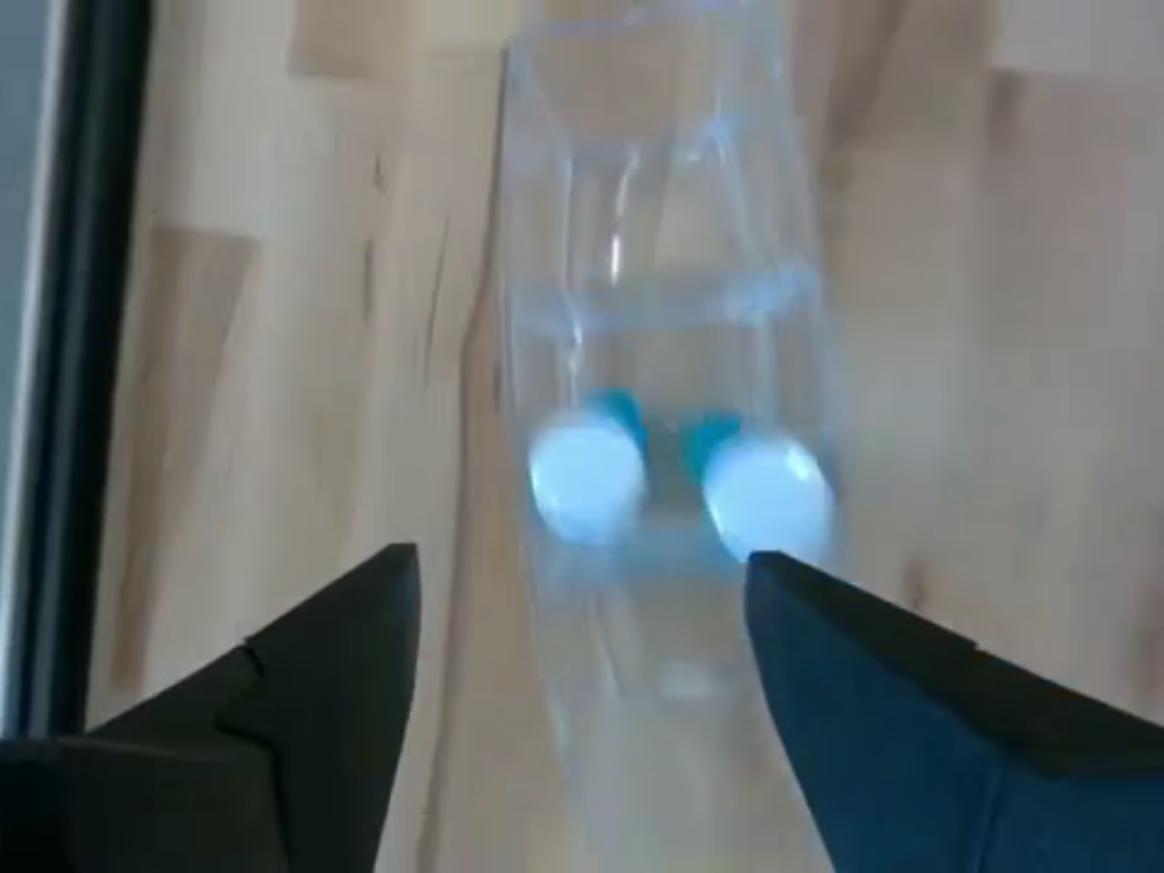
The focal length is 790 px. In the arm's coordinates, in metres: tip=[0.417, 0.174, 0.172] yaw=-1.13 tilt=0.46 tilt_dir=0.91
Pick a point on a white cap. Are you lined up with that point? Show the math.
White cap: at (585, 452)
Going straight down, the gripper lands at: (652, 524)
Error right in the picture ≈ -0.011 m
Error up in the picture ≈ 0.022 m
Picture right, in the arm's axes = (cos(yaw), sin(yaw)) = (cos(-1.13), sin(-1.13)) = (0.427, -0.904)
Picture up, in the arm's axes = (-sin(yaw), cos(yaw)) = (0.904, 0.427)
Move = error right * picture right + error up * picture up = -0.011 * (0.427, -0.904) + 0.022 * (0.904, 0.427) = (0.015, 0.019) m
Goal = tip + move = (0.417, 0.174) + (0.015, 0.019) = (0.432, 0.193) m
Length of the move = sqrt(0.015^2 + 0.019^2) = 0.024 m
Lined up (within 0.02 m)? 0.024 >= 0.02, so no
